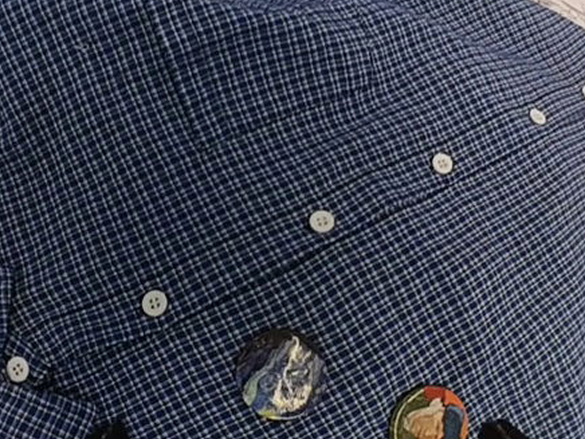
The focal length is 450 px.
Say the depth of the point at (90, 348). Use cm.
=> approximately 20 centimetres
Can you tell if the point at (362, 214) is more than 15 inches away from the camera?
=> no
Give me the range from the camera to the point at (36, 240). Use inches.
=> approximately 8 inches
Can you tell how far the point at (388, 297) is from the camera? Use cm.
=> approximately 23 centimetres
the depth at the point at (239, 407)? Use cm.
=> approximately 20 centimetres
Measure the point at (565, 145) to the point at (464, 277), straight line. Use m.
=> approximately 0.14 metres
